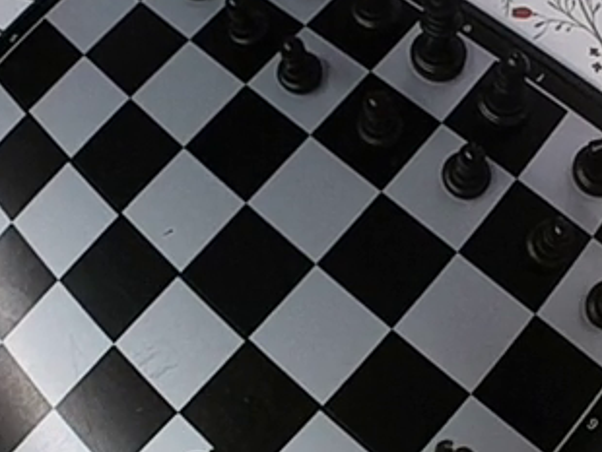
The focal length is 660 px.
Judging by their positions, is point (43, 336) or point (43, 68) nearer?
point (43, 336)

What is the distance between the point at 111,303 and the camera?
0.22 metres

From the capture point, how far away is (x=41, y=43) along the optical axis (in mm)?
252

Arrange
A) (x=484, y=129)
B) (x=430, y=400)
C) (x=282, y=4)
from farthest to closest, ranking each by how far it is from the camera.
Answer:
1. (x=282, y=4)
2. (x=484, y=129)
3. (x=430, y=400)

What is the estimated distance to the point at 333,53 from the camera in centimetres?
23.0

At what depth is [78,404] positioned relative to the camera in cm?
20.7

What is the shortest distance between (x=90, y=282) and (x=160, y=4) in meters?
0.11

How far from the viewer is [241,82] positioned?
9.12 inches

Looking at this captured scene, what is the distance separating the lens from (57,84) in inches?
9.64

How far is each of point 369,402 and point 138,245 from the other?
92 millimetres

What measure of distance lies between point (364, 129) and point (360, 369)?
0.08 meters

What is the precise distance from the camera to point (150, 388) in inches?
8.10

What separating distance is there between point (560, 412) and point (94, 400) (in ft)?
0.48

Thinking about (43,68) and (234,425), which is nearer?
(234,425)

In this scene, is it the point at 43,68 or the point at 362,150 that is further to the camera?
the point at 43,68

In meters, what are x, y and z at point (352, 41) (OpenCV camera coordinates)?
(0.018, -0.066, 0.230)

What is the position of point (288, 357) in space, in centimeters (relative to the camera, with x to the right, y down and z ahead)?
(-0.4, 4.1, 20.3)

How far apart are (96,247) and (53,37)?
95 mm

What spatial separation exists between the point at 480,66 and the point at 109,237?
0.14 m

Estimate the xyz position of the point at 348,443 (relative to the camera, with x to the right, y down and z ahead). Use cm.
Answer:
(1.4, 6.6, 19.3)

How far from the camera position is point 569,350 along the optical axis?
0.19 m

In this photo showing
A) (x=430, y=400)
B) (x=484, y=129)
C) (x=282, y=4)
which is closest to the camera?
(x=430, y=400)

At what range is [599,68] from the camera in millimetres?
230
